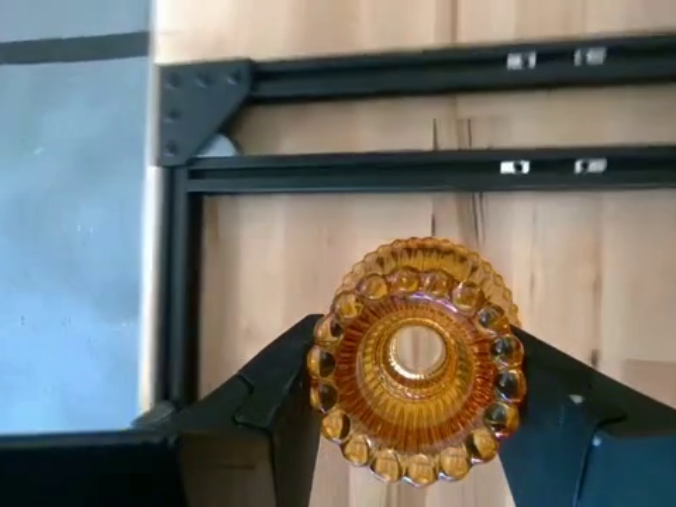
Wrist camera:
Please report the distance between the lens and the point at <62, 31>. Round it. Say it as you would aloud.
One hundred thirty-four centimetres
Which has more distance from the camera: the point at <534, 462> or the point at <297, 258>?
The point at <297, 258>
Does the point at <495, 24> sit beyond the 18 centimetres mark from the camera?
Yes
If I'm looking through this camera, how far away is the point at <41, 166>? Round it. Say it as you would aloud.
One hundred thirty-four centimetres
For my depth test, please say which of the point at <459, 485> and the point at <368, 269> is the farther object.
The point at <459, 485>
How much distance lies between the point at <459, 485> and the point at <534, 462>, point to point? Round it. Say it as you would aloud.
Twenty centimetres
